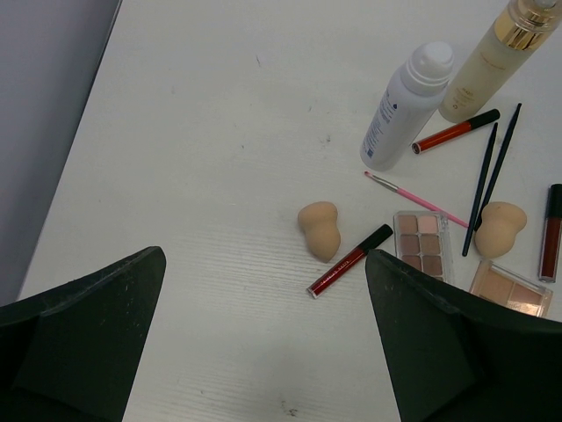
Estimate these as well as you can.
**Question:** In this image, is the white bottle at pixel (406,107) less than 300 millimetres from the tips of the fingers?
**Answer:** Yes

